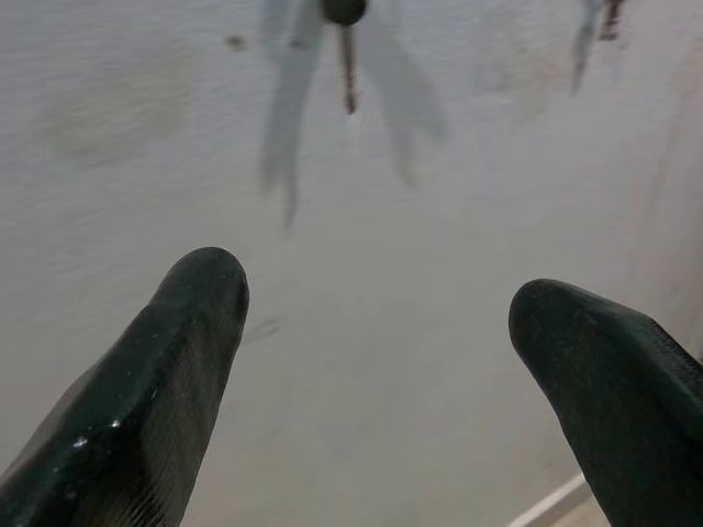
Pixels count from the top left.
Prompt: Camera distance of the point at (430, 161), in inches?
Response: I'd estimate 13.2 inches.

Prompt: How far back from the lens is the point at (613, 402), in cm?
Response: I'd say 7.2 centimeters.

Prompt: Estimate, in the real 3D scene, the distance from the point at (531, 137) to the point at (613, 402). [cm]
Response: Estimated: 34.7 centimeters.

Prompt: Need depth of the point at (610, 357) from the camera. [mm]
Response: Approximately 72 millimeters.

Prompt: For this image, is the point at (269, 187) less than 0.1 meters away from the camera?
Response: nope

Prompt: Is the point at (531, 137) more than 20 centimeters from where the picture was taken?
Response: yep

